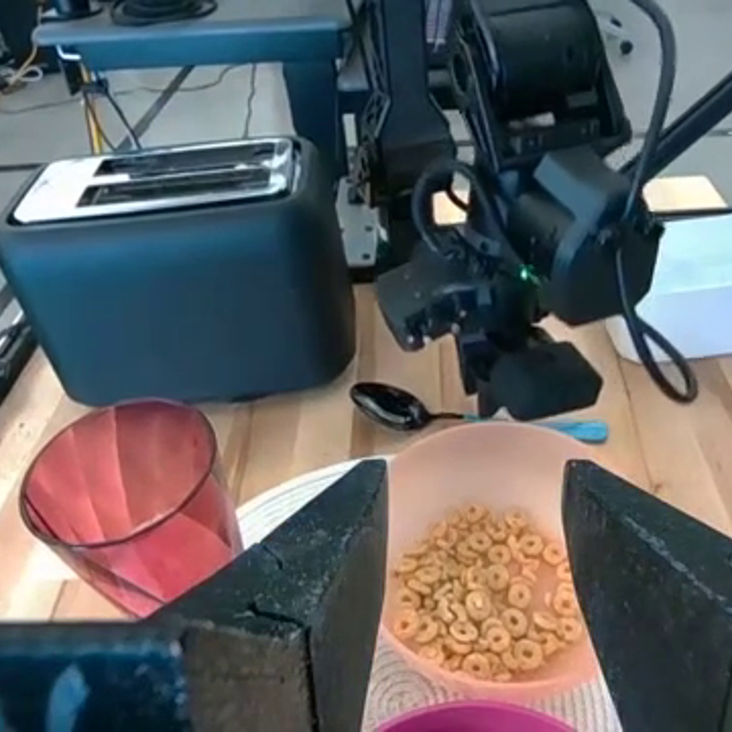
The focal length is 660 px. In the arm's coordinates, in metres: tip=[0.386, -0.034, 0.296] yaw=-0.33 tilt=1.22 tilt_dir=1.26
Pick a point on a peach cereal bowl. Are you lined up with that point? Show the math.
Peach cereal bowl: pixel (484, 580)
Going straight down, the gripper lands: below the image
Error right in the image ~ 0.016 m
Error up in the image ~ 0.165 m
Image right, in the arm's axes = (cos(yaw), sin(yaw)) = (cos(-0.33), sin(-0.33)) = (0.946, -0.324)
Image up, in the arm's axes = (-sin(yaw), cos(yaw)) = (0.324, 0.946)
Move = error right * image right + error up * image up = 0.016 * (0.946, -0.324) + 0.165 * (0.324, 0.946) = (0.069, 0.151) m
Goal = tip + move = (0.386, -0.034) + (0.069, 0.151) = (0.455, 0.117) m
Length of the move = sqrt(0.069**2 + 0.151**2) = 0.166 m
Lined up (within 0.02 m)? 0.166 >= 0.02, so no
